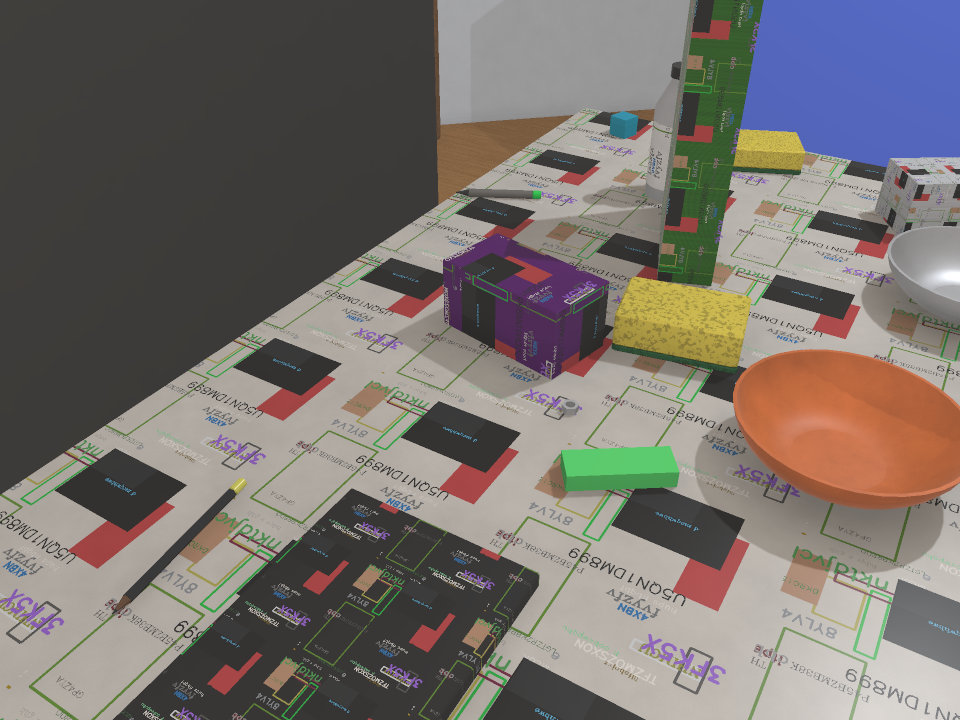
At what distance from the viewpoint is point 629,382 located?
0.764 meters

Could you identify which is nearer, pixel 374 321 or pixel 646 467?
pixel 646 467

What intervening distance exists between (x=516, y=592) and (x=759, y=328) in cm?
41.5

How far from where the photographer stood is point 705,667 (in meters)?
0.527

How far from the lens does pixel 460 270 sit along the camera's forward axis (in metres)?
0.790

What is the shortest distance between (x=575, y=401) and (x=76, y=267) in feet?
2.015

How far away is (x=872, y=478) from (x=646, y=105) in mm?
3118

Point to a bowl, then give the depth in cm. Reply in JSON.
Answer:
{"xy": [850, 428], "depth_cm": 70.6}

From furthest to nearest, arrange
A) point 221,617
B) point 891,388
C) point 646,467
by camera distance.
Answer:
point 891,388
point 646,467
point 221,617

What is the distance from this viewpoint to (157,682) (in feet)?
1.648

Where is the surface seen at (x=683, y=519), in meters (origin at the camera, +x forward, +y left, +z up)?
(0.628, -0.148, -0.116)

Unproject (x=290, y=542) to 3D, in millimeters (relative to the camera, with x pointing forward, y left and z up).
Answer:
(608, 134, -129)

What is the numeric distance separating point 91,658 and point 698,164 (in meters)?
0.657

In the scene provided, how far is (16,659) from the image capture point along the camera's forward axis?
0.529 m

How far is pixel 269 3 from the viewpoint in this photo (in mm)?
1112

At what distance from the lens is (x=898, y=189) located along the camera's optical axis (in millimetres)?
996

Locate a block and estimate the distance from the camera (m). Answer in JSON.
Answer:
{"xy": [623, 125], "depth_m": 1.235}

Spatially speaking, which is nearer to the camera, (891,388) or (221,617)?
(221,617)

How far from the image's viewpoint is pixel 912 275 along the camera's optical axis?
0.899m
